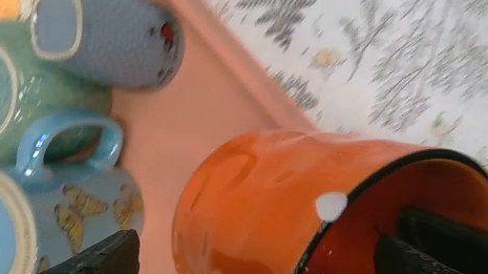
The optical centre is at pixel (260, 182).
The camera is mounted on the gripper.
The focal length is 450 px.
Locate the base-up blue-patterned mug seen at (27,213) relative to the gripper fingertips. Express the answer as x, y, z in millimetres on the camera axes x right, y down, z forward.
(-135, 0, 115)

